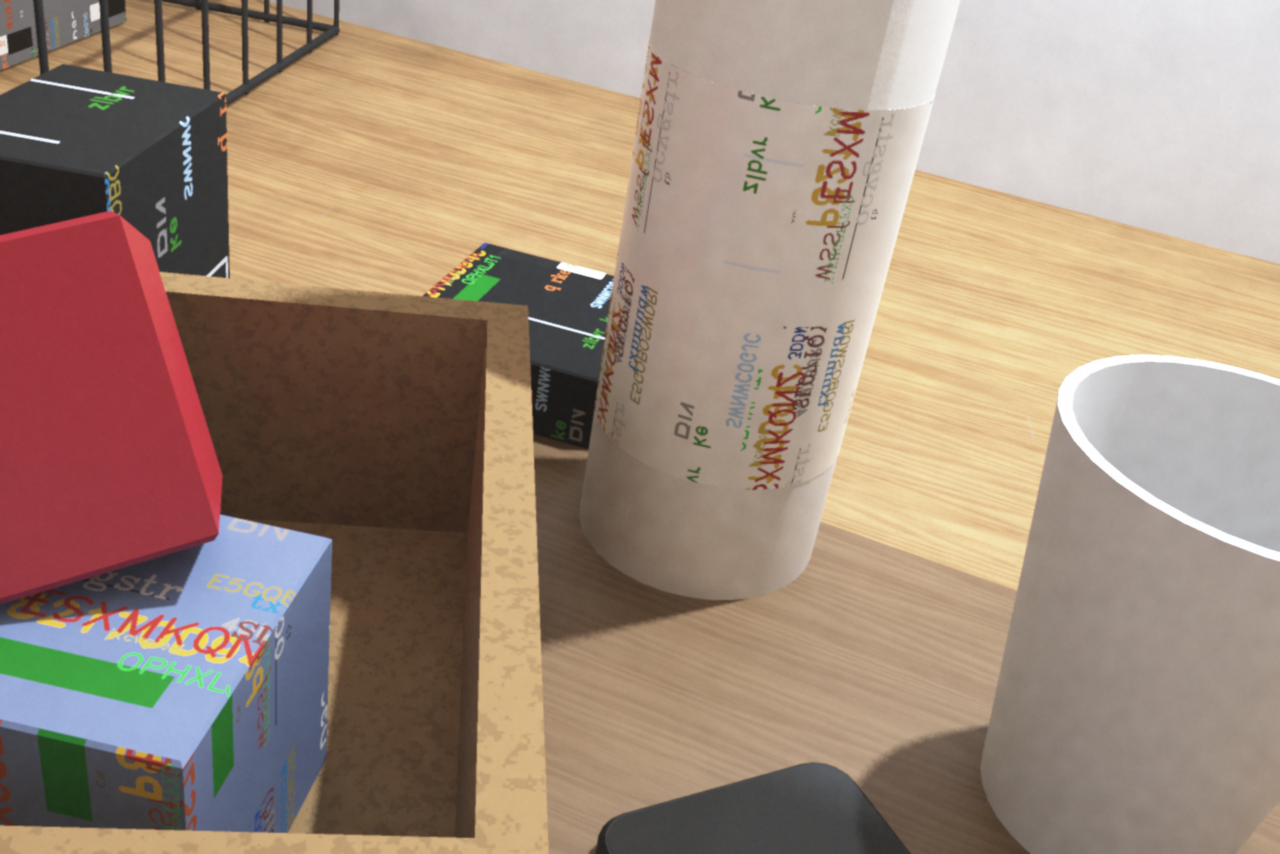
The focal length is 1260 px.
<question>closer one? pixel column 69, row 314 / pixel column 469, row 363
Use a full sentence.</question>
<answer>Between pixel column 69, row 314 and pixel column 469, row 363, the one more in the foreground is pixel column 69, row 314.</answer>
<question>Depth estimate for pixel column 670, row 159, please. Answer in cm. Use a full sentence.</question>
<answer>From the viewpoint of this photo, pixel column 670, row 159 is 32.0 cm away.</answer>
<question>Please tell me whether pixel column 181, row 266 or pixel column 352, row 826 is farther from the camera. Use a full sentence.</question>
<answer>Of pixel column 181, row 266 and pixel column 352, row 826, the more distant from the viewpoint is pixel column 181, row 266.</answer>
<question>What's the z-distance of pixel column 1269, row 825 from the camera? Answer in cm. Use a full sentence.</question>
<answer>The distance between the camera and pixel column 1269, row 825 comes out to 32.8 cm.</answer>
